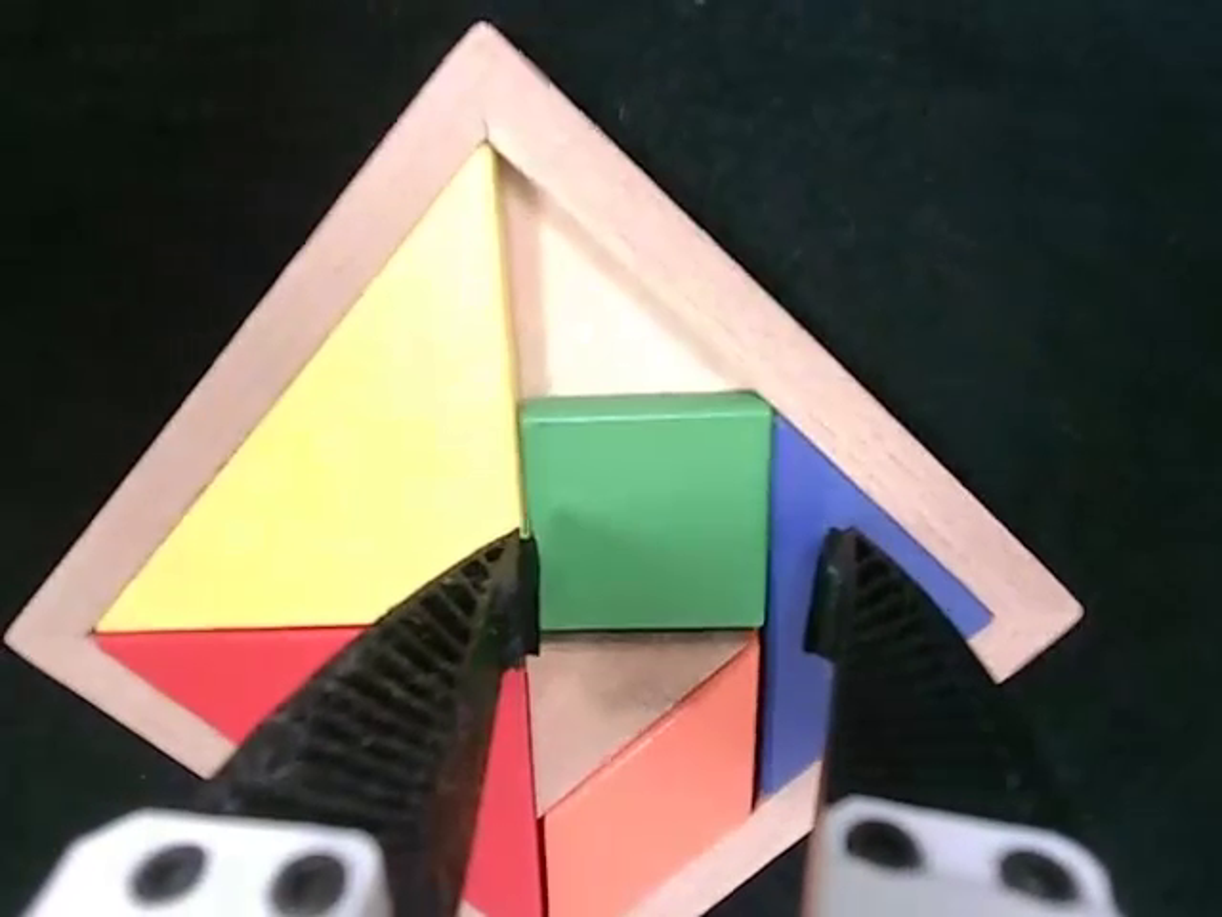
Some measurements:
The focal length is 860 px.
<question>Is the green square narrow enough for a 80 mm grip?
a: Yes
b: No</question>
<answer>a</answer>
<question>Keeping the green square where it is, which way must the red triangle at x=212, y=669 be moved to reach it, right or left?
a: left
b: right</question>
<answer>b</answer>
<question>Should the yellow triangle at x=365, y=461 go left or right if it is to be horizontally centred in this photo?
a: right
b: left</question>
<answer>a</answer>
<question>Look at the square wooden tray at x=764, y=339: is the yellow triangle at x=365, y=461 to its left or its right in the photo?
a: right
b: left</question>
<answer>b</answer>
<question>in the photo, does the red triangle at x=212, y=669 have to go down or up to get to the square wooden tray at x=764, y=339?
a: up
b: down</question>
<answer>a</answer>
